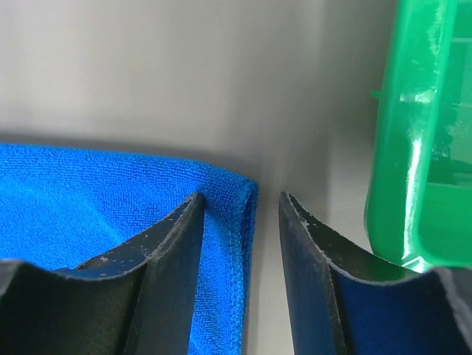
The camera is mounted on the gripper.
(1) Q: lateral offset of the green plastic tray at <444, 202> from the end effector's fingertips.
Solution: Just about 7.5 centimeters right.
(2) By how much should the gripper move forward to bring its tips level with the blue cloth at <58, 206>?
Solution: 0.9 centimeters ahead.
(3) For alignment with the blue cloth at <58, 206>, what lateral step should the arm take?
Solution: Looks like 9.5 centimeters left.
